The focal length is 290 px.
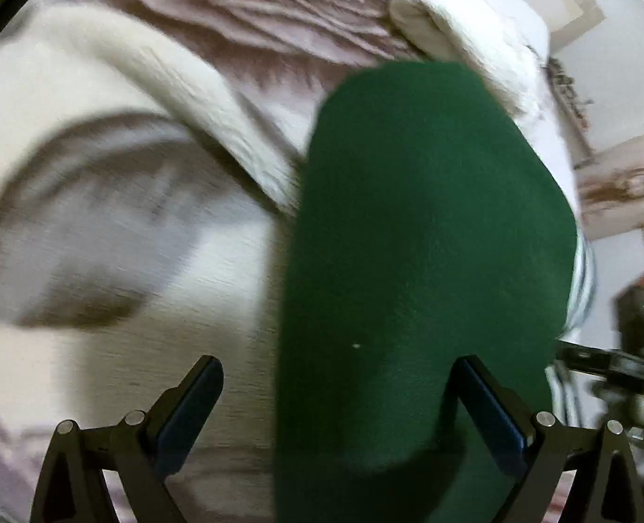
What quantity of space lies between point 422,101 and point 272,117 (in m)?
0.094

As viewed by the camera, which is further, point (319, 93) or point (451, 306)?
point (319, 93)

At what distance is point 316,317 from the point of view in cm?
11.6

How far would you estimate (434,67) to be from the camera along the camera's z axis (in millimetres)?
160

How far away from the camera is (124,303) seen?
11.1cm

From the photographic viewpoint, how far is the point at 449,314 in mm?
113

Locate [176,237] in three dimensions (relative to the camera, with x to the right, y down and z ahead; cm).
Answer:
(-7.3, -1.3, 12.9)

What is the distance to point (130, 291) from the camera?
0.114 m

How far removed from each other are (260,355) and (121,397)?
0.077m

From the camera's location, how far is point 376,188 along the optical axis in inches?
5.07

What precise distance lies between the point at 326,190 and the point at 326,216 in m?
0.014

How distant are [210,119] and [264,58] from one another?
3.53 inches

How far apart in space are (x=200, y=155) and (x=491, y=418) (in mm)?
178

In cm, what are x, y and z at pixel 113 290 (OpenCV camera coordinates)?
(-10.0, 1.2, 11.0)

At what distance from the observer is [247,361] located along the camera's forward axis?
5.30 inches

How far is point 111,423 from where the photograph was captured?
0.309 feet

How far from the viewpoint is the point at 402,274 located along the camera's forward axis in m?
0.116

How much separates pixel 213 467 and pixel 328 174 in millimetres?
163

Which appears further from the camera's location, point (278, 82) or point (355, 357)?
point (278, 82)

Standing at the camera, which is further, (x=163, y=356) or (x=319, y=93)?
(x=319, y=93)

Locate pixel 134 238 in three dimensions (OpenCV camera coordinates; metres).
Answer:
(-0.092, -0.012, 0.119)
